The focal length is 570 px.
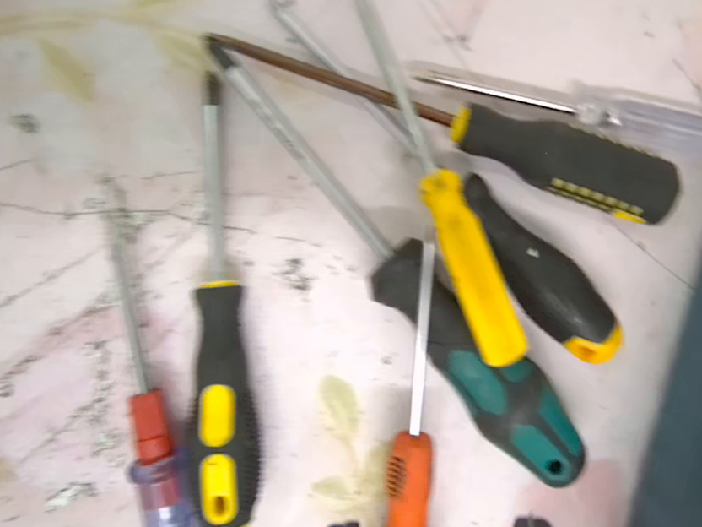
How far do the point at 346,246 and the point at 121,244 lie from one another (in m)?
0.084

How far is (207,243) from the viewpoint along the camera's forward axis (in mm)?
233

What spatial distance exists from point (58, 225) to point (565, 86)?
0.207 meters

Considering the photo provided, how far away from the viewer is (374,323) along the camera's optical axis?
0.769ft

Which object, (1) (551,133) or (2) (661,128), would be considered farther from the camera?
(2) (661,128)

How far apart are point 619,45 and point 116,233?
21.8 cm

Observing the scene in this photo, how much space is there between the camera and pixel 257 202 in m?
0.232

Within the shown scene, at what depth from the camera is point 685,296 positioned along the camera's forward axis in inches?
9.19

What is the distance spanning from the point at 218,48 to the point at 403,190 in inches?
3.47

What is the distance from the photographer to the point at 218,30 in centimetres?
22.8

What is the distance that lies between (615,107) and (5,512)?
0.921 ft

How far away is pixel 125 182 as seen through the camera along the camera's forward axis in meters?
0.231

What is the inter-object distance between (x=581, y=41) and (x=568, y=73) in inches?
0.56

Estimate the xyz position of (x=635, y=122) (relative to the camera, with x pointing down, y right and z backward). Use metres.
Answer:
(-0.058, 0.124, -0.229)

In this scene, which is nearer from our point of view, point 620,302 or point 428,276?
point 428,276

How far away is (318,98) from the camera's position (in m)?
0.230

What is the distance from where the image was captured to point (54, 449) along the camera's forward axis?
9.27 inches

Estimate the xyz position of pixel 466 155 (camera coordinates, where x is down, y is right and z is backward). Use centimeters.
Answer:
(-4.3, 4.9, -23.1)

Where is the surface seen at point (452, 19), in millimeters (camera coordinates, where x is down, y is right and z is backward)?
(-95, 43, -228)

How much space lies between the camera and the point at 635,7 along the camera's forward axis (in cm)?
22.8

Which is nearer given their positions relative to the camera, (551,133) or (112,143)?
(551,133)
